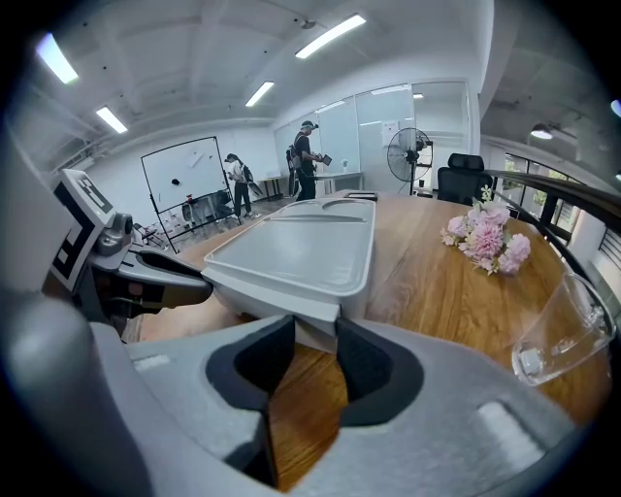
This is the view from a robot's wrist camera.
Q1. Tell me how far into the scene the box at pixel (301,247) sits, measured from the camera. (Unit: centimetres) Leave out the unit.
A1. 16.7

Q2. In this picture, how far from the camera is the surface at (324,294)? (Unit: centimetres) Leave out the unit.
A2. 10.7

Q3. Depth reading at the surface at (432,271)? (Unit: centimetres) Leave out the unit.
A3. 20.5

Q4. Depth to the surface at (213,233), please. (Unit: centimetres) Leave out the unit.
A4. 286.3

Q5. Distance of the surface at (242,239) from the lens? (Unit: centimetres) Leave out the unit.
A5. 21.2

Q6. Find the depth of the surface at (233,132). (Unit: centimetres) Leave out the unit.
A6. 371.8

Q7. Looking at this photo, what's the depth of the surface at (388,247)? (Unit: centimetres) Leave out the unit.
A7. 28.8

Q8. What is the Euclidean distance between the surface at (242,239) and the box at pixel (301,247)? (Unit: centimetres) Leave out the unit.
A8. 10.6

